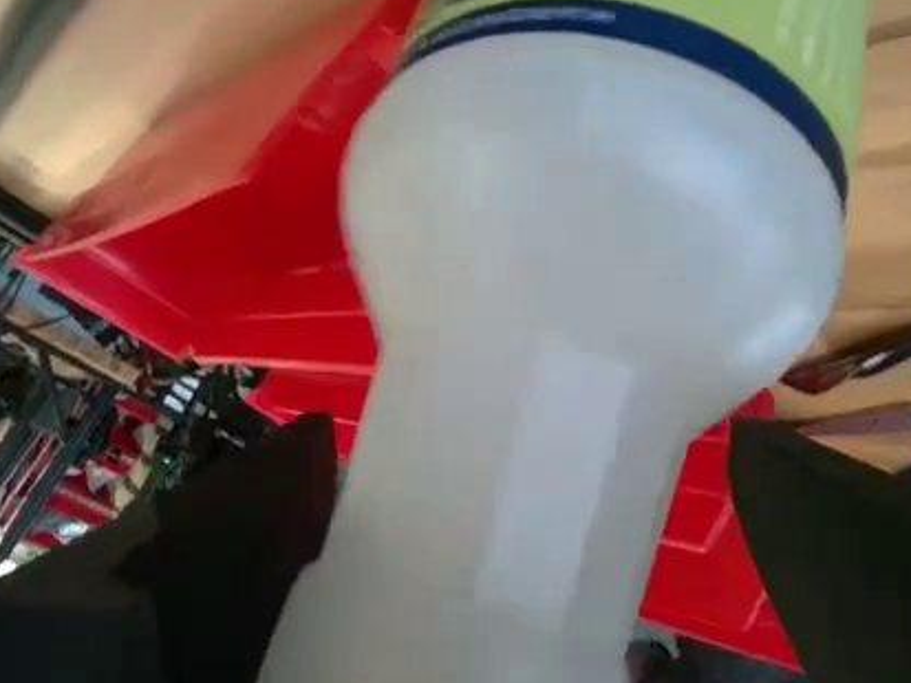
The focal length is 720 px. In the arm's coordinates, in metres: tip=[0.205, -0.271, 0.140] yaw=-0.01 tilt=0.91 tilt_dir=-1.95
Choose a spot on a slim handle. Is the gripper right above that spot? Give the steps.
Slim handle: at (863, 360)
Going straight down, the gripper lands: above the picture
Error right in the picture ≈ 0.111 m
Error up in the picture ≈ -0.182 m
Picture right, in the arm's axes = (cos(yaw), sin(yaw)) = (cos(-0.01), sin(-0.01)) = (1.000, -0.010)
Picture up, in the arm's axes = (-sin(yaw), cos(yaw)) = (0.010, 1.000)
Move = error right × picture right + error up × picture up = 0.111 × (1.000, -0.010) + (-0.182) × (0.010, 1.000) = (0.109, -0.183) m
Goal = tip + move = (0.205, -0.271) + (0.109, -0.183) = (0.314, -0.454) m
Length of the move = √(0.109² + (-0.183)²) = 0.213 m
Lined up (within 0.02 m)? 0.213 ≥ 0.02, so no
